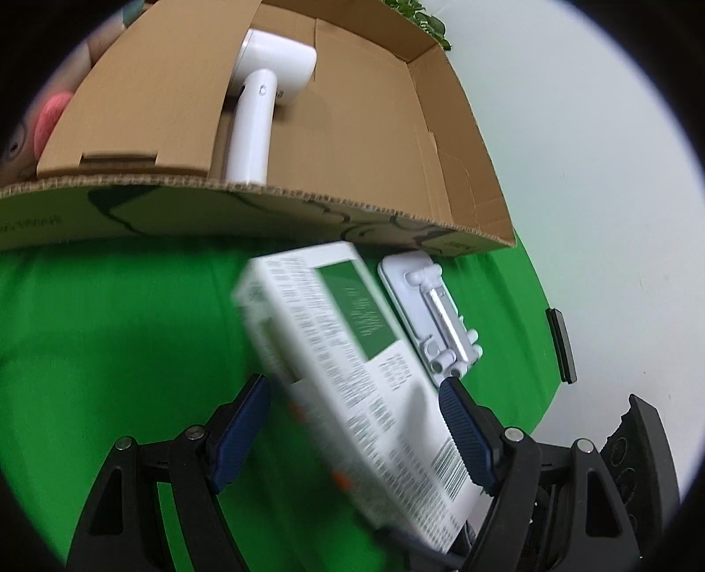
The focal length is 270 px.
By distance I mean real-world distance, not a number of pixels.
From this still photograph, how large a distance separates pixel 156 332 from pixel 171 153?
0.280 feet

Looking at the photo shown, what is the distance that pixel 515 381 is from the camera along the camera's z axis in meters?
0.29

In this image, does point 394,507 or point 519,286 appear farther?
point 519,286

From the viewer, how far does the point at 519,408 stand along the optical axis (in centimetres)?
27.4

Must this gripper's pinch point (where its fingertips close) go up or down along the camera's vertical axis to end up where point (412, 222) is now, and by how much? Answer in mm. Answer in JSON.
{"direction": "up", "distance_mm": 83}

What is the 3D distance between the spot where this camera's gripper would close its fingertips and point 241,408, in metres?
0.06

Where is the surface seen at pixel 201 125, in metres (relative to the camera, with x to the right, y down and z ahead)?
(-0.063, -0.074, 0.080)

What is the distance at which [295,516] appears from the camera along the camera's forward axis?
113 millimetres

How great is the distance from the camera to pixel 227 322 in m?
0.13

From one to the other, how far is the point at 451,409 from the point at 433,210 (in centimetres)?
22.9

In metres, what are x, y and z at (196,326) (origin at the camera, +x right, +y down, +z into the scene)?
(-0.082, 0.011, 0.123)

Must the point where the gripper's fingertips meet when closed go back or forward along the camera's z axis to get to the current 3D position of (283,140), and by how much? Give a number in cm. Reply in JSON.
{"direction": "forward", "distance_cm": 4.3}

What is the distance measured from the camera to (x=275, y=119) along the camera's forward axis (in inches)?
6.67

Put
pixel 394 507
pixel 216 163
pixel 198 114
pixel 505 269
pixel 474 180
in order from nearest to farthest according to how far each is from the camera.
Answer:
pixel 198 114, pixel 394 507, pixel 216 163, pixel 474 180, pixel 505 269

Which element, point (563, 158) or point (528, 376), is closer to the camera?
point (528, 376)

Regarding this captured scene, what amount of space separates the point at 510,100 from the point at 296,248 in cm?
77.9

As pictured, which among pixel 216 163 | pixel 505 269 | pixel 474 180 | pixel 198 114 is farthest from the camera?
pixel 505 269

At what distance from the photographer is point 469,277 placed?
297mm

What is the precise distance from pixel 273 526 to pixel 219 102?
21.1 centimetres

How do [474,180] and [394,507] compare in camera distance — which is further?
[474,180]

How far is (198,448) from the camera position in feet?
0.20

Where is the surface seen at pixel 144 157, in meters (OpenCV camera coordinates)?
(-0.076, -0.054, 0.065)

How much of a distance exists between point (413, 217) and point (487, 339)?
196mm

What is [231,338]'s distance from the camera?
0.434ft

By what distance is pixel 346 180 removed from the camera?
0.20 metres

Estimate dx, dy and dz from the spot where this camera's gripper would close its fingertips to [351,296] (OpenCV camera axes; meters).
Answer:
(-0.001, -0.039, 0.001)

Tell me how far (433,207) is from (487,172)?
0.08 metres
